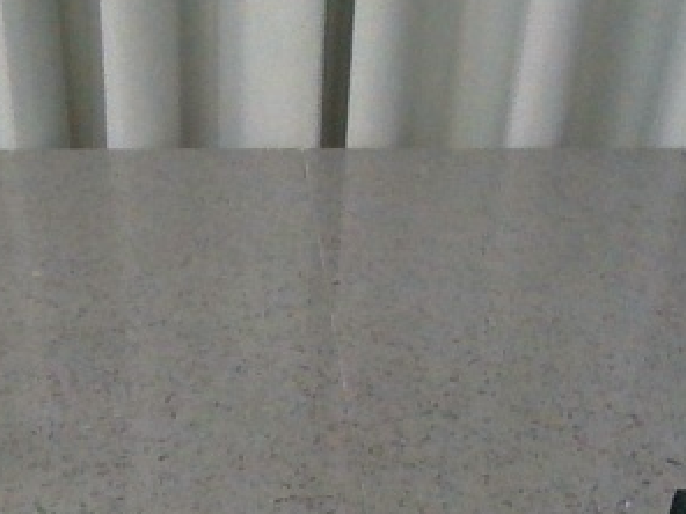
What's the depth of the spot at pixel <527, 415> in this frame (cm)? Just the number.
40.9
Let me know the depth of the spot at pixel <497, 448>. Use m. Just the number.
0.387
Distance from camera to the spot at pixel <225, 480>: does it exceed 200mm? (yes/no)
yes
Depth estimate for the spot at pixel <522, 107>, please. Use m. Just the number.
0.727
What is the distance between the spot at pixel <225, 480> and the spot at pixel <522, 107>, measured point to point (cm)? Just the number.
45.9
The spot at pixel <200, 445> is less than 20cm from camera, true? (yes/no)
no
